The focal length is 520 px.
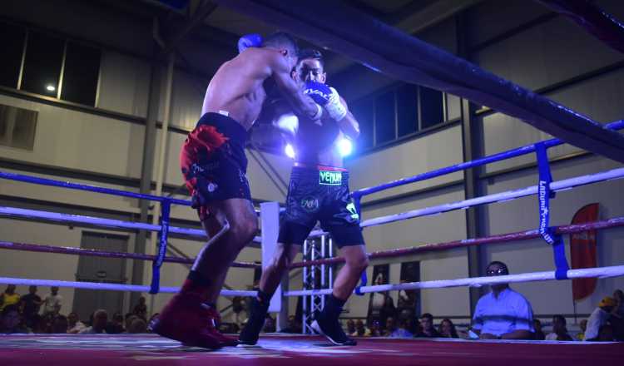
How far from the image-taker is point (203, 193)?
5.58 ft

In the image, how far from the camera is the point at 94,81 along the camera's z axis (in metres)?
9.55

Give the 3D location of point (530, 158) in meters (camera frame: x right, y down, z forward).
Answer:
(3.34, -0.38, 7.90)

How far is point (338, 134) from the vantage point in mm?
2441

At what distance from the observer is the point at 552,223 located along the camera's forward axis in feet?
24.8

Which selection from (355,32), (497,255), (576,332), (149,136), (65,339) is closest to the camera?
(355,32)

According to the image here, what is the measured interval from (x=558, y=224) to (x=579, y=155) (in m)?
1.04

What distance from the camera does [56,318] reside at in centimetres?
697

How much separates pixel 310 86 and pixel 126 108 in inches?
330

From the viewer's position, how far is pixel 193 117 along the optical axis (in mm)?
10484

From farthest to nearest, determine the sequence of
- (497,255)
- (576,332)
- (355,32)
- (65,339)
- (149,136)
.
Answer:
(149,136)
(497,255)
(576,332)
(65,339)
(355,32)

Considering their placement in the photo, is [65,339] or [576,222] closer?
[65,339]

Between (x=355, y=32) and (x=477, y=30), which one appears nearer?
(x=355, y=32)

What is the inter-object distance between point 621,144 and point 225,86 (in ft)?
4.10

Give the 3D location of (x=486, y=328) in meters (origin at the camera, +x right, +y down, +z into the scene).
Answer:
(1.20, 1.01, 3.56)

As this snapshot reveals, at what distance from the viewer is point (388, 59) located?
0.66 meters

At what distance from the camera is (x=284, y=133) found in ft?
7.52

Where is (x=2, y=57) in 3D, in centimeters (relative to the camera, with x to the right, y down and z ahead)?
(-517, -209, 862)

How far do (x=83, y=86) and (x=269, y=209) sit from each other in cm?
712

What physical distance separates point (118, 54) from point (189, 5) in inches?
64.6

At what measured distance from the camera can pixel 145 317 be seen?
822cm

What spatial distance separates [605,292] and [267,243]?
5.34m

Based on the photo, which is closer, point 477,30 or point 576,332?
point 576,332
